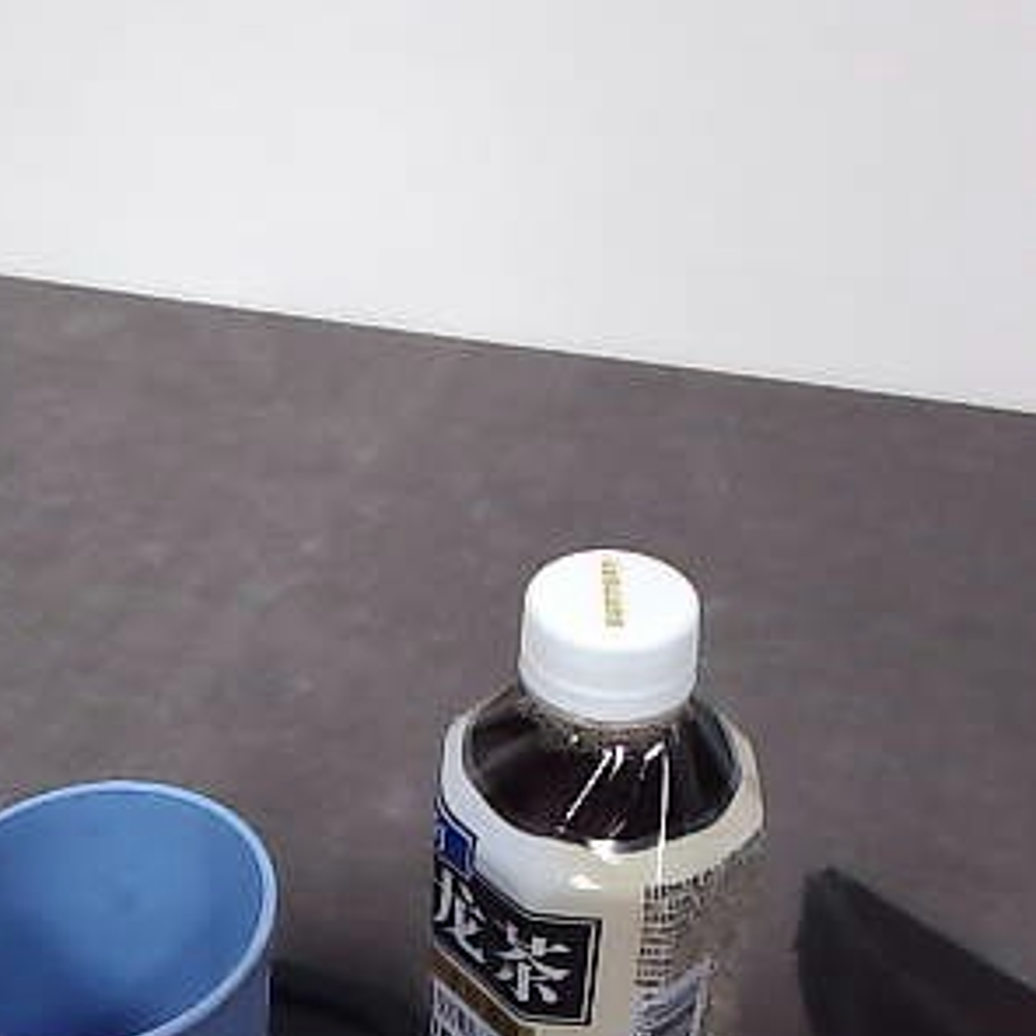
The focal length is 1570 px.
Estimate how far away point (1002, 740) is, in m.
0.541
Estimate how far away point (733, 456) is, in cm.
70.0
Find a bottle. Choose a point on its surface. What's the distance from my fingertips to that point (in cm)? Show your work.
Where the fingertips would meet: at (334, 930), depth ≈ 12.3 cm
Bottle: at (600, 792), depth ≈ 27.6 cm
Ahead = object depth − fingertip depth = 27.6 − 12.3 = 15.3 cm
Right of the fingertips ≈ 4.8 cm
Down from the fingertips ≈ 1.3 cm
Total distance = √(ahead² + right² + down²) = √(15.3² + 4.8² + 1.3²) = 16.1 cm
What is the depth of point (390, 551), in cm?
64.9
